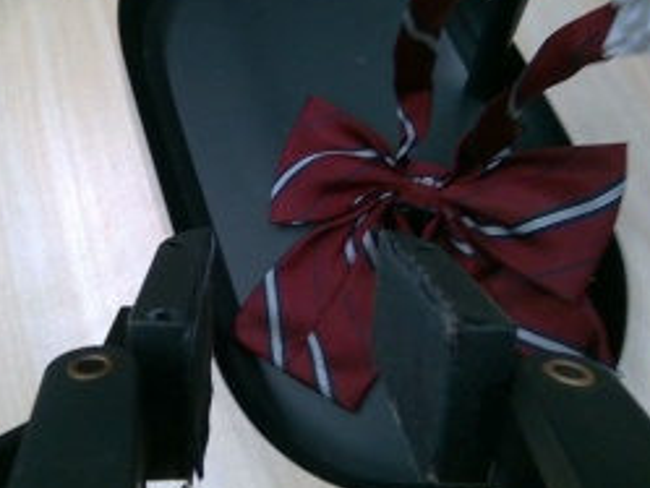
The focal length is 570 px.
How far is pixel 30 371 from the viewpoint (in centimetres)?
25.1

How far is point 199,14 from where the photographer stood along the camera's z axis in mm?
286

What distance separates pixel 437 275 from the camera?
87 mm

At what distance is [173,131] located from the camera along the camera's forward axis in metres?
0.272

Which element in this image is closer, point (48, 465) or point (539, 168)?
point (48, 465)

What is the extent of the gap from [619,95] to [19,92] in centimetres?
29.4

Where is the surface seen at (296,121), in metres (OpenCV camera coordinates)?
(-0.014, -0.058, 0.268)

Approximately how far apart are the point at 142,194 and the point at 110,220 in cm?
2.0

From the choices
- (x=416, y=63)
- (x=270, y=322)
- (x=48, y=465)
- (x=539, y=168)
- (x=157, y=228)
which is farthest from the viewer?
(x=157, y=228)

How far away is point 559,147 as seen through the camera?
217 mm

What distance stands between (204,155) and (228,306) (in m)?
0.075

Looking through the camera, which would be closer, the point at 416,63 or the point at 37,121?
the point at 416,63

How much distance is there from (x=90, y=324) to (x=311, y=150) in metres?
0.131

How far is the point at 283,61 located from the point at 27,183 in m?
0.145

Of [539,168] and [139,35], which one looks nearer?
[539,168]

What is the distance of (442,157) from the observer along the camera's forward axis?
25.9cm

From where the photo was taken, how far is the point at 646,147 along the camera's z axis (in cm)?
25.8

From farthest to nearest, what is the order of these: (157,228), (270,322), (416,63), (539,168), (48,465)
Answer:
1. (157,228)
2. (270,322)
3. (539,168)
4. (416,63)
5. (48,465)

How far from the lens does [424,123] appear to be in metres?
0.224

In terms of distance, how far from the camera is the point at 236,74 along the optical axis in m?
0.277

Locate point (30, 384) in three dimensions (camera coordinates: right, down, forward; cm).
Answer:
(-13.8, 6.6, 25.0)

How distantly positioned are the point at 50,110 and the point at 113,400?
0.269 m

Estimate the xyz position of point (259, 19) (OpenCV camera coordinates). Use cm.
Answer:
(-3.3, -11.4, 28.3)
